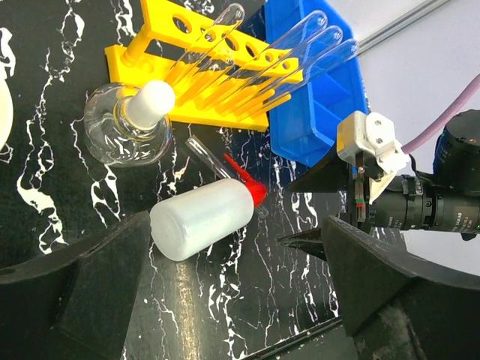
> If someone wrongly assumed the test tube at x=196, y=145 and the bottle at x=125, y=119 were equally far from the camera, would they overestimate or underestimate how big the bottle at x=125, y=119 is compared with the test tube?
Overestimate
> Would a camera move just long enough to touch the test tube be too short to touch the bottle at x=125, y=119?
No
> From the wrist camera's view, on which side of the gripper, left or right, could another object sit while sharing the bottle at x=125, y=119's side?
Left
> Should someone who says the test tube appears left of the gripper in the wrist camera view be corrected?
No
